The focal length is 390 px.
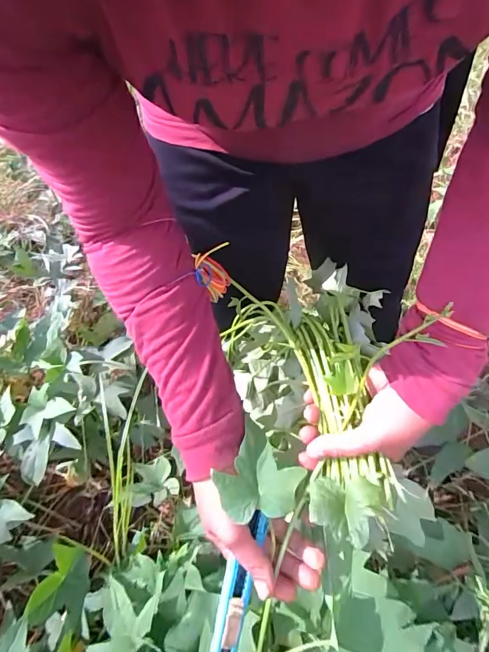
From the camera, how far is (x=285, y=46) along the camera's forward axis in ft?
0.615

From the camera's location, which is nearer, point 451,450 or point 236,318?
point 236,318

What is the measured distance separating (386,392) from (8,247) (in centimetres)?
110.2

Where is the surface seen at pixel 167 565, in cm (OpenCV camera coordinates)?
(-11.1, 33.3, 63.9)

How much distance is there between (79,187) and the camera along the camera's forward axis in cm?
28.7

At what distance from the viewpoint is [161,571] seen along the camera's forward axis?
2.076 feet

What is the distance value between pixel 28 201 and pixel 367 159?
3.780 ft

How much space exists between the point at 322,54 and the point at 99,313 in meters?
1.017

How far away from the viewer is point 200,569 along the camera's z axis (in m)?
0.639

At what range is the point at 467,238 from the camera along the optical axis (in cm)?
31.5

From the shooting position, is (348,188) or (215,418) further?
(348,188)

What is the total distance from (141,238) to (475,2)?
28.2cm

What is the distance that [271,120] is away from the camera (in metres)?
0.263

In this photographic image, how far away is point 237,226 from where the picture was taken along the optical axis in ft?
1.678

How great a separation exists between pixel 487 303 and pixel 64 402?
65.9 cm

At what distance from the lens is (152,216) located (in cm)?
34.8

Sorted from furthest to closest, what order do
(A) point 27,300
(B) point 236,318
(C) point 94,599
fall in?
(A) point 27,300
(C) point 94,599
(B) point 236,318

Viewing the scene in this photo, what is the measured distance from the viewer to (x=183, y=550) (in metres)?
0.644

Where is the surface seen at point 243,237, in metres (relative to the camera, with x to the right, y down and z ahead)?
(-0.001, -0.125, 0.520)

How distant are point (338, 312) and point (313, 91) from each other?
0.295 meters

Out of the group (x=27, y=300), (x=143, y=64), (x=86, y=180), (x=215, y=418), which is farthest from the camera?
(x=27, y=300)

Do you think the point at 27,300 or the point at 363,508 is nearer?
the point at 363,508

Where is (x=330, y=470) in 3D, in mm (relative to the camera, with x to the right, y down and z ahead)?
(83, 133, 415)
